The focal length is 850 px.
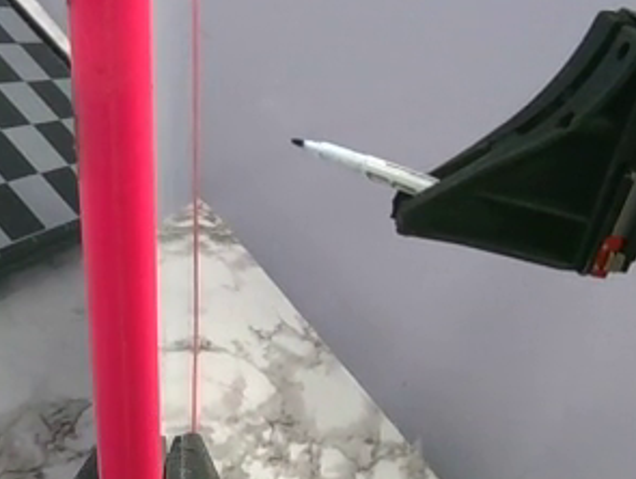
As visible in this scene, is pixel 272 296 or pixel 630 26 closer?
pixel 630 26

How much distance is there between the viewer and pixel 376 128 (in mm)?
713

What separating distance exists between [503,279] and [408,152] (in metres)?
0.126

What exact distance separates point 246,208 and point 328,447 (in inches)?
10.05

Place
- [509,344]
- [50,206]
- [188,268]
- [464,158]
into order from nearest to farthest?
[464,158] → [50,206] → [188,268] → [509,344]

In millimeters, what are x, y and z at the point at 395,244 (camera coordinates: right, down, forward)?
(62, 6, 720)

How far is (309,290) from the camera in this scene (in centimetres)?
74.6

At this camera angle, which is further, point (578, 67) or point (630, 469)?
point (630, 469)

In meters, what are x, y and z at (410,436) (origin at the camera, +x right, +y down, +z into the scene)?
(0.079, 0.171, 0.735)

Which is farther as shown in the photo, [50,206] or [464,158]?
[50,206]

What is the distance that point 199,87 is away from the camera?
2.470 feet

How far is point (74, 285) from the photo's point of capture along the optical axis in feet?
1.580

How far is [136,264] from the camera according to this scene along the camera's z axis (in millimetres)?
71

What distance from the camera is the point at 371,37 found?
70.5cm

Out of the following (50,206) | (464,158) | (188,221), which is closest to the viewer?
(464,158)

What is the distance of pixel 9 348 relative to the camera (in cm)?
40.1

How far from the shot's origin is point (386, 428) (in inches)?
26.37

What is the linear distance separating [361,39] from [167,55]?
0.564ft

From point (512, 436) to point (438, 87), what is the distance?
0.946ft

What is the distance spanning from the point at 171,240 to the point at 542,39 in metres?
0.309

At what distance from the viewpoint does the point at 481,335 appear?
710 millimetres

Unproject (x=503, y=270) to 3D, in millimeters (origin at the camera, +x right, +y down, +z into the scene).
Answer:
(144, 27, 700)

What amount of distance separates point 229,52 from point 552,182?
16.55 inches
